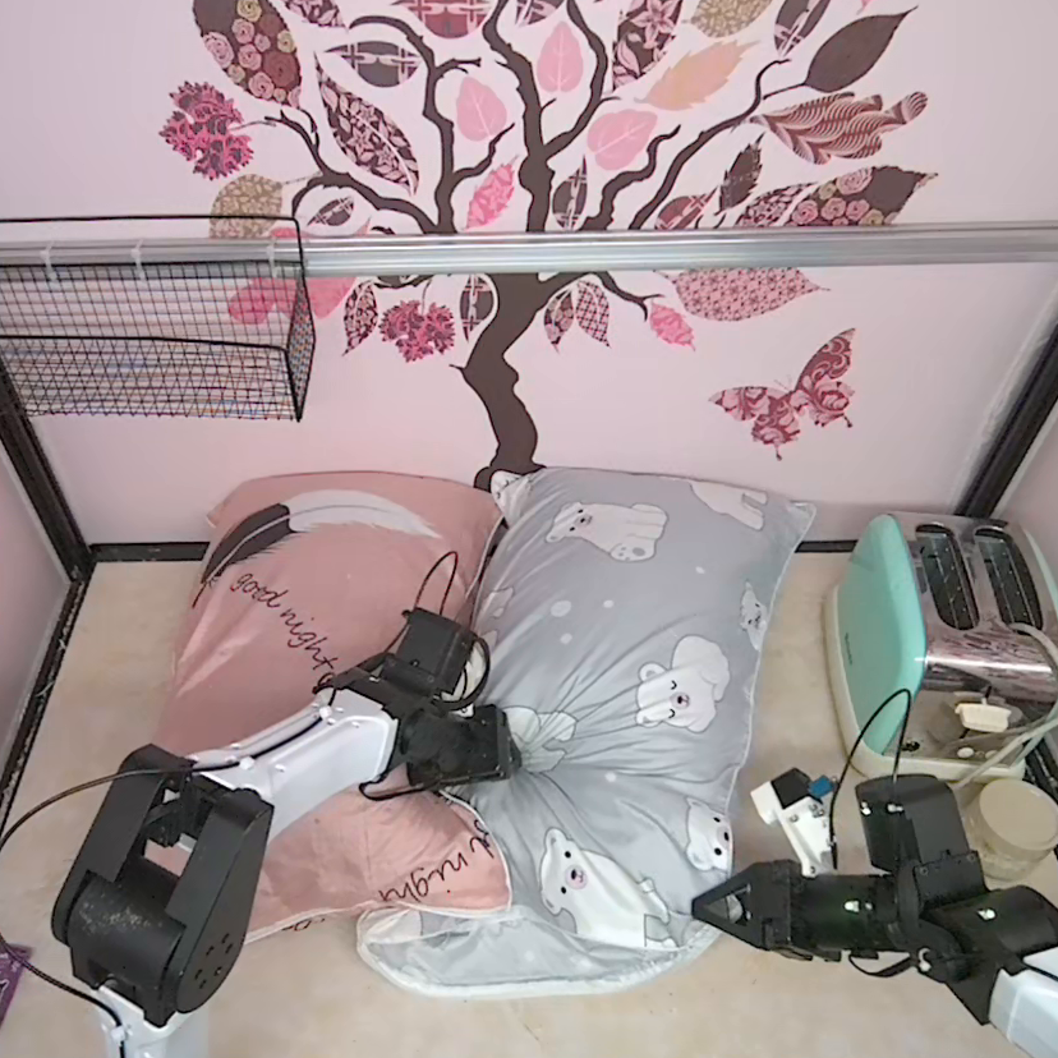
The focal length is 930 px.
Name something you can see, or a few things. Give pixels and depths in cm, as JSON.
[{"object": "black wire basket", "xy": [189, 344], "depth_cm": 81.9}, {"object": "cream ceramic cup", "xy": [1012, 810], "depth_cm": 91.2}, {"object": "mint green chrome toaster", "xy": [958, 630], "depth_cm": 89.5}]
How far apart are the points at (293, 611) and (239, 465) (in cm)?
39.5
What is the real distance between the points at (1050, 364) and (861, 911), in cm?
72.4
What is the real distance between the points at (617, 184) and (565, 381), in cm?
23.7
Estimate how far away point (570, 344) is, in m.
1.07
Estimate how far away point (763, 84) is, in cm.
85.1
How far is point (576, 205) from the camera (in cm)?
94.1
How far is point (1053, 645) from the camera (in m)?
0.89
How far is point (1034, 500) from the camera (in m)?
1.15
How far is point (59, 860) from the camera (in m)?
0.96
